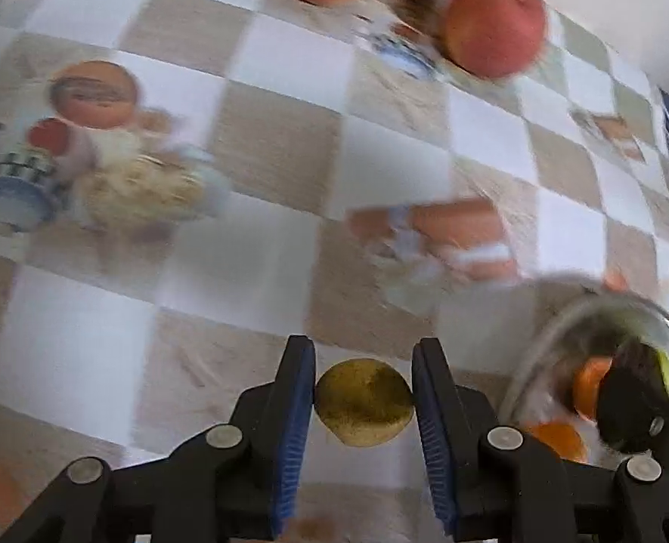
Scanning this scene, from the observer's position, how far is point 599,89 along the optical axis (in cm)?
35.9

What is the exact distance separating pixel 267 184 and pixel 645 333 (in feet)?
0.824

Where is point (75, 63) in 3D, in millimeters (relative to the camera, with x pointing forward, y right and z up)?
(199, -139, 106)

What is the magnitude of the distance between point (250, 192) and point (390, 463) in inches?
5.54

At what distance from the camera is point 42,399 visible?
6.16 inches

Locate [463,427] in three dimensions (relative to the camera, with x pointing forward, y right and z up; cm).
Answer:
(8.2, 2.4, -3.0)

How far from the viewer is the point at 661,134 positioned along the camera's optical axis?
0.380 metres

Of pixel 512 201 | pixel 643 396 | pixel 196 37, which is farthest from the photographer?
pixel 512 201

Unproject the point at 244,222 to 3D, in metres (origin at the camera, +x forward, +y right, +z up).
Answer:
(0.209, -0.041, 0.022)

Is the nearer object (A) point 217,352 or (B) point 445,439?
(B) point 445,439

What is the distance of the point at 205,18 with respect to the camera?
23.2cm

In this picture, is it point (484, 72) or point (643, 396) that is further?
point (484, 72)

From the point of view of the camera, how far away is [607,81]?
1.202 ft

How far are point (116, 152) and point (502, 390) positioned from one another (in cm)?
22.6

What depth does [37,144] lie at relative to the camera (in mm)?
183

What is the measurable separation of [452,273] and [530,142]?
4.88 inches

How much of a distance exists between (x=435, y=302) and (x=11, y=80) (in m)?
0.252

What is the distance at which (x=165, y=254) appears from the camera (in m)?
0.194

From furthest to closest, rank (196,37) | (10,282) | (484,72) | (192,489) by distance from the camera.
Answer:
(484,72)
(196,37)
(10,282)
(192,489)

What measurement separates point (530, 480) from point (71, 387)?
169 millimetres

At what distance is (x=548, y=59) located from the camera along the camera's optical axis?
13.64 inches

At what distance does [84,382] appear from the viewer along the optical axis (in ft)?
0.542

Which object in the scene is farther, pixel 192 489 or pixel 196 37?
pixel 196 37
